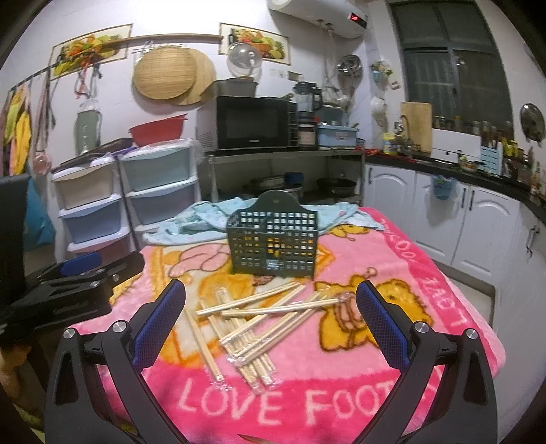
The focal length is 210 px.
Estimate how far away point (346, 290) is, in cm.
36.5
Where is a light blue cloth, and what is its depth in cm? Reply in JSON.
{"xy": [201, 222], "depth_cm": 62.5}
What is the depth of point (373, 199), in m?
1.503
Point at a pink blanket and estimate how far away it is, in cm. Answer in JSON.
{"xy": [334, 378], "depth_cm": 20.2}
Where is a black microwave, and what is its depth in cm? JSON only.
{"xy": [230, 122], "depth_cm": 85.6}
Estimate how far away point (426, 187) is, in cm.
110.2
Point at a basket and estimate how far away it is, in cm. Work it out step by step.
Location: (272, 236)
Edges: (226, 229), (317, 236)
Size in pixels = sqrt((317 - 226)^2 + (236 - 229)^2) = 91 px
Real size ≈ 17.3 cm
Depth = focal length * real size / size in pixels = 210 * 17.3 / 91 = 39.9 cm
